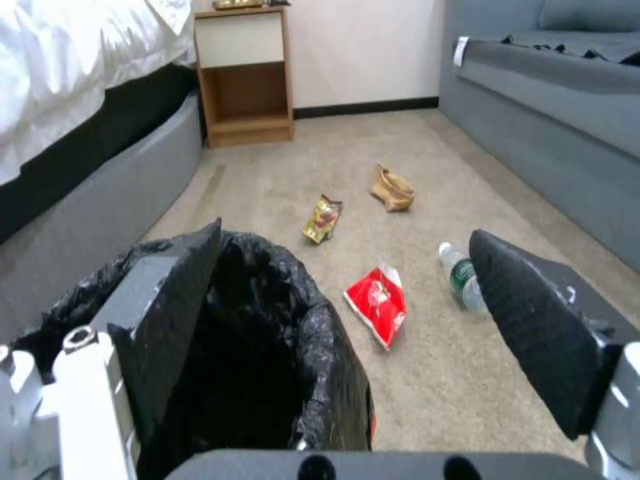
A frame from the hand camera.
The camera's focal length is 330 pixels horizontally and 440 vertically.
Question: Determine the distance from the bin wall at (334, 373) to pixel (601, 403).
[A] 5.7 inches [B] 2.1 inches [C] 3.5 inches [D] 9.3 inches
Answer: A

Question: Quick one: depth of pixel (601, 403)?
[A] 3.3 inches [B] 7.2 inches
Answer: A

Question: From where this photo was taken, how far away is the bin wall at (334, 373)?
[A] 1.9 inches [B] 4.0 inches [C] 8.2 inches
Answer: C

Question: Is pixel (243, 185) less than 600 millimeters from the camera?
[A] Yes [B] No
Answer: B

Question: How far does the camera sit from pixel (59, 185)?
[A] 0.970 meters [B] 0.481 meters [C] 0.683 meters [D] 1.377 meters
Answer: C

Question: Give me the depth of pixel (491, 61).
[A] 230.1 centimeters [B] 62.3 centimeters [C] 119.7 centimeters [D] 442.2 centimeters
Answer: C

